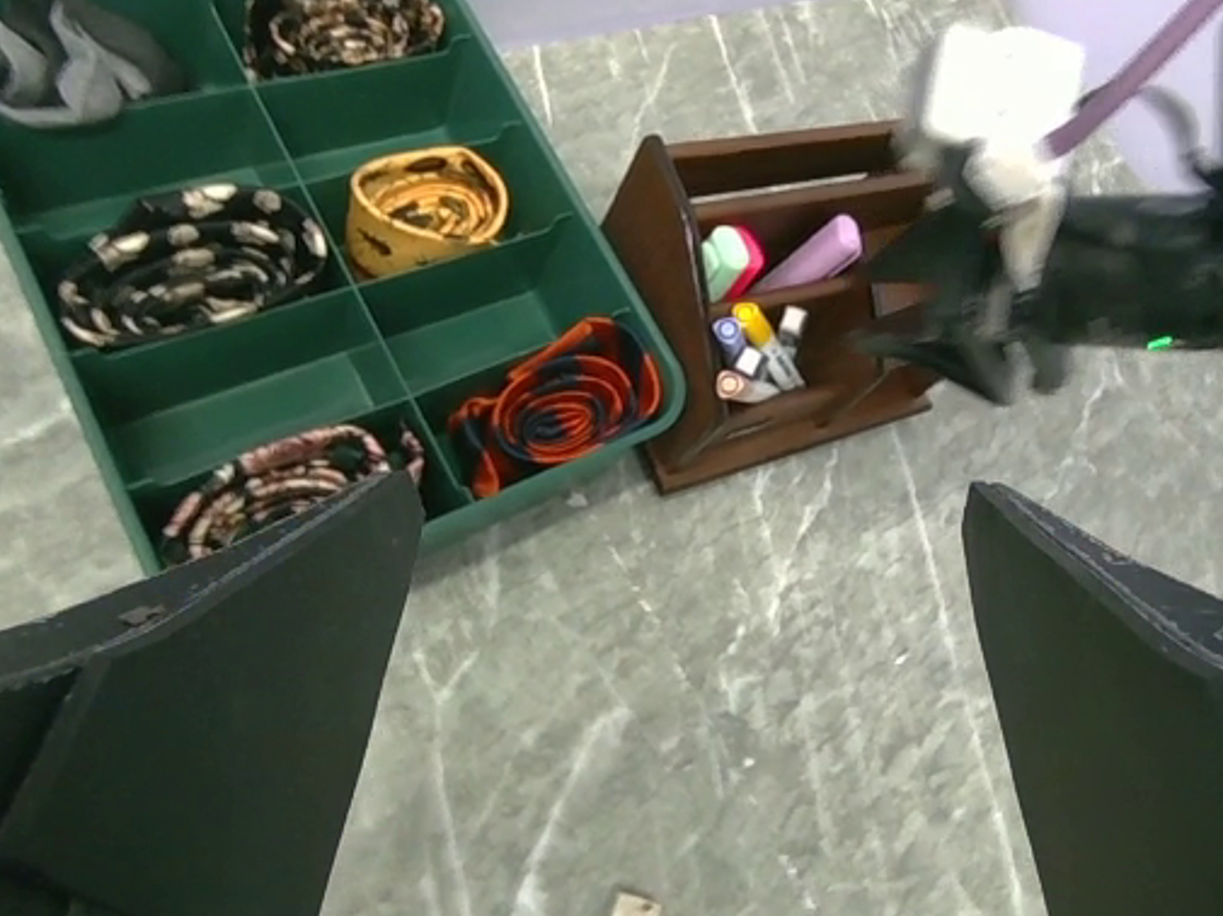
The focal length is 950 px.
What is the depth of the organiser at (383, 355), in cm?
42.0
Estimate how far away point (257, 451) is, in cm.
38.0
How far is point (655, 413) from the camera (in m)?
0.462
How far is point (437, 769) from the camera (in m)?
0.421
